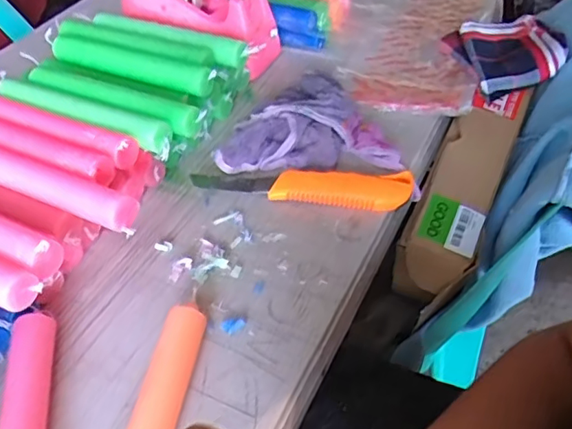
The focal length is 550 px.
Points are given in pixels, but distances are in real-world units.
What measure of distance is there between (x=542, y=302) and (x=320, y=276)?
0.981 m

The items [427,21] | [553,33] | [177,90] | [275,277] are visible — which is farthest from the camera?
[427,21]

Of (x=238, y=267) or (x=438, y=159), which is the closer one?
(x=238, y=267)

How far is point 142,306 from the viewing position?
0.435 m

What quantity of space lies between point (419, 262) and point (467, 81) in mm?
206

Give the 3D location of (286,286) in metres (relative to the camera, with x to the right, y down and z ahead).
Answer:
(0.000, 0.058, 0.446)

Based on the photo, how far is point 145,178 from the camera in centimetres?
52.0

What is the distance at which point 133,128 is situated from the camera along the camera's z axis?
0.481 meters

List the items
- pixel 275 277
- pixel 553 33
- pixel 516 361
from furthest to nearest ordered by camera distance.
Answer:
pixel 553 33, pixel 275 277, pixel 516 361

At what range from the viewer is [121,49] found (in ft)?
1.900

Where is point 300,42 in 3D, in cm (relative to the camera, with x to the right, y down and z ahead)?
(1.8, -21.2, 67.5)

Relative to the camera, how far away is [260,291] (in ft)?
1.452

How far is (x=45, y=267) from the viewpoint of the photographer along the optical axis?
40.4cm

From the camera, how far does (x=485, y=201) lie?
64.9cm

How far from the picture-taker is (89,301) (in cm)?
44.5

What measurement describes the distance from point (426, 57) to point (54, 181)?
43.5 centimetres

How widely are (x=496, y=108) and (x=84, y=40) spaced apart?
1.499 ft

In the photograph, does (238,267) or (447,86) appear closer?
(238,267)

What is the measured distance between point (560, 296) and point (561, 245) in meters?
0.763

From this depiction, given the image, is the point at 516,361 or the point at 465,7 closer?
the point at 516,361

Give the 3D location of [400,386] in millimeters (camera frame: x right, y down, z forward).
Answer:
(118, 177, 562)

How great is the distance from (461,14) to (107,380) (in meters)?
0.648

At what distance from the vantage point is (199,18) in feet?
2.076
